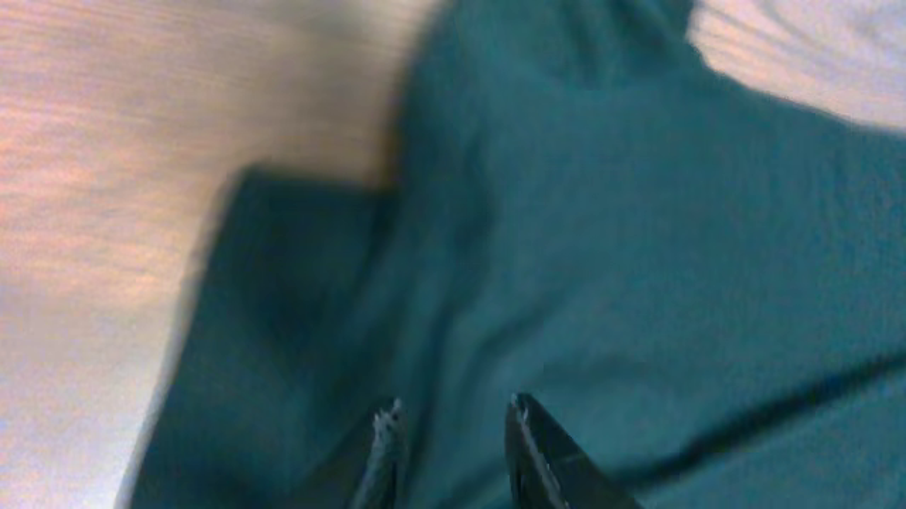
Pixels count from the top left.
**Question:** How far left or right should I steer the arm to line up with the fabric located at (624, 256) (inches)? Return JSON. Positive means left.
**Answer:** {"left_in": -4.0}

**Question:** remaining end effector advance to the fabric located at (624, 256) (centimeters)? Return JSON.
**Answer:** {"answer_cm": 17.4}

